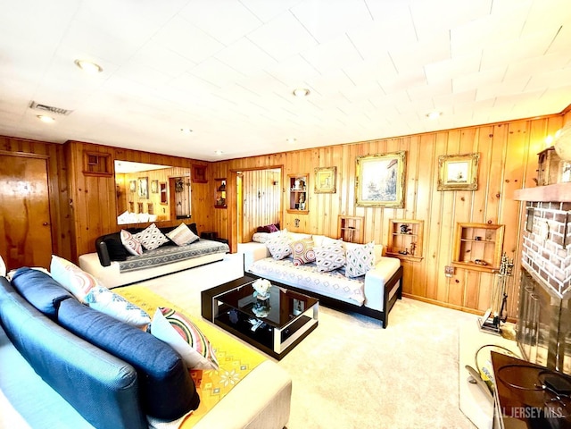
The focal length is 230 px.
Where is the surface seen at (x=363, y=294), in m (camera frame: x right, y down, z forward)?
(0.91, 0.93, 2.74)

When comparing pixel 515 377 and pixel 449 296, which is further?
pixel 449 296

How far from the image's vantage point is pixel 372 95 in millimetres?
2080

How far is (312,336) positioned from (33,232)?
195 inches

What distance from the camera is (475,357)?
6.59 ft

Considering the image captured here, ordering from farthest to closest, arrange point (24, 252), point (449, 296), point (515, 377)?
point (24, 252) > point (449, 296) > point (515, 377)

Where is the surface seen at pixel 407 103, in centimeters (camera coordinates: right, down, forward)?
(117, -107, 226)

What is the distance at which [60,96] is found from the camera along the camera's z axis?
2.18 m

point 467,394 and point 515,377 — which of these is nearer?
point 515,377

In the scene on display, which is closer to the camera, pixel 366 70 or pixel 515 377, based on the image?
pixel 515 377

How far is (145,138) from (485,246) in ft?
16.7

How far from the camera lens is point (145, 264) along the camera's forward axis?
3.99 metres

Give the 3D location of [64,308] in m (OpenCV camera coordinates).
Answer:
(-1.21, 0.51, 1.28)

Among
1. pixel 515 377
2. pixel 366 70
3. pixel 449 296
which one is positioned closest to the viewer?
pixel 515 377

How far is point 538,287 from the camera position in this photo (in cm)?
186

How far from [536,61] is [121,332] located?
9.51 feet

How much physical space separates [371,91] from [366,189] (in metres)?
1.95

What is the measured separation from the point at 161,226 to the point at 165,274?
1.36 metres

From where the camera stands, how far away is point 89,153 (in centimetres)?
405

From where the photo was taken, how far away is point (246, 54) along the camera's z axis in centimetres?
150

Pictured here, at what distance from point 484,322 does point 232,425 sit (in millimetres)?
2840

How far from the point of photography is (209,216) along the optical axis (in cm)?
621

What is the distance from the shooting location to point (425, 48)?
56.2 inches
